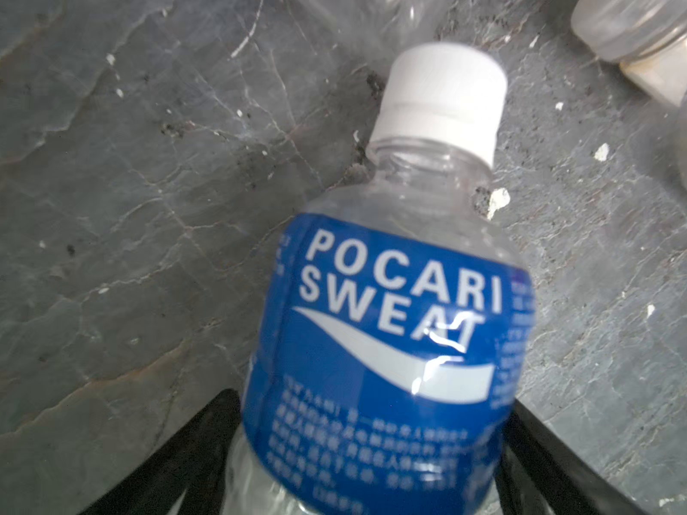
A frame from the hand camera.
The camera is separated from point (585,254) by 11.8 cm.
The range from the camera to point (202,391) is 11.0 cm.
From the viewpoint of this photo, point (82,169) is 9.9 cm away.
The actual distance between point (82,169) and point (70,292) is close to 3.8 cm.
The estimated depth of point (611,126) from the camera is 11.3 cm.
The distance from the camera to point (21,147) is 9.7 cm.
